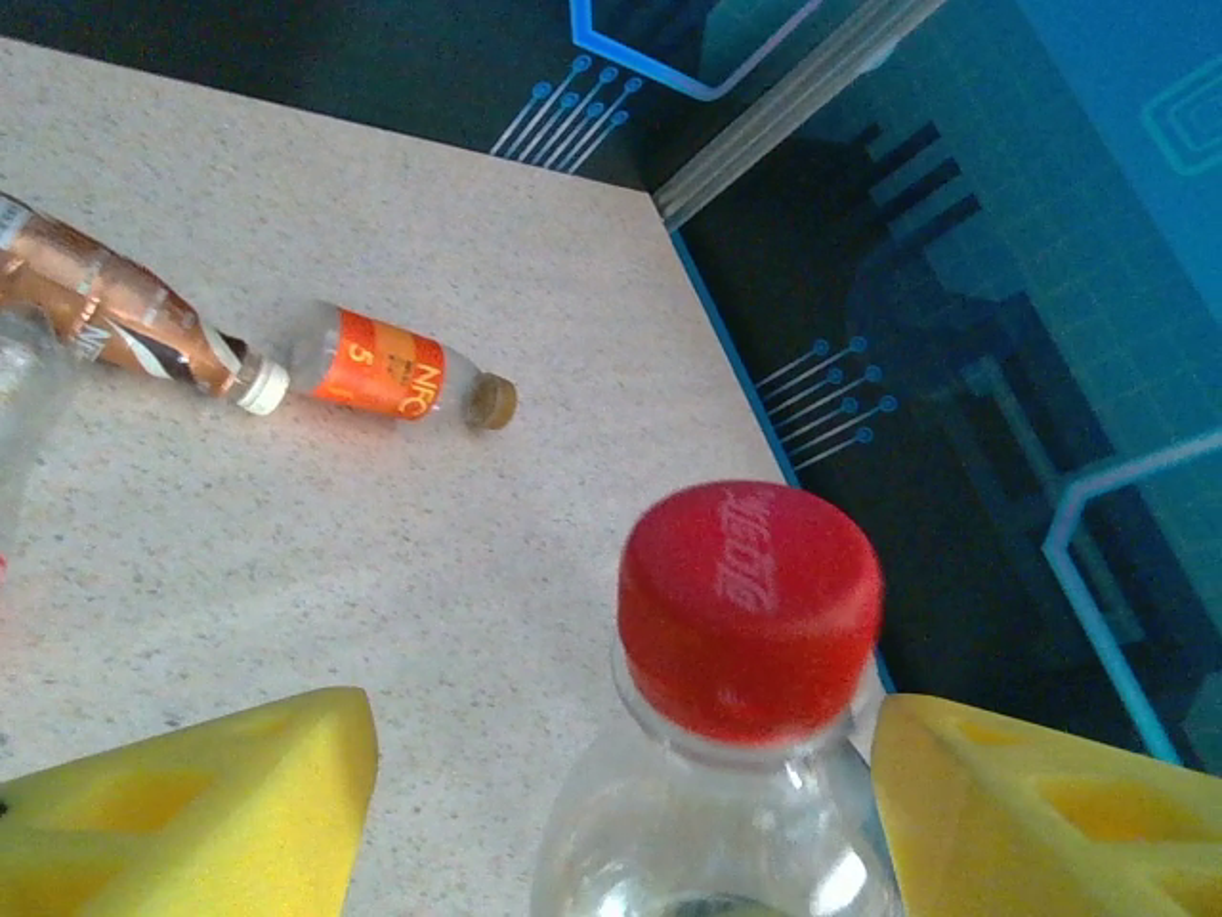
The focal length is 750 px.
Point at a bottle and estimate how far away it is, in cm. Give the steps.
Position in the image: (111, 306)
Edges: (105, 361), (153, 276)
Apparent span = √((153 − 105)² + (361 − 276)²) = 98 px
Real span ≈ 5.0 cm
Distance from the camera = focal length × real span / apparent span = 750 × 5.0 / 98 = 38.3 cm
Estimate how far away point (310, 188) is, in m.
0.55
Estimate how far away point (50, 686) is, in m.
0.33
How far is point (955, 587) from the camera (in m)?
0.77
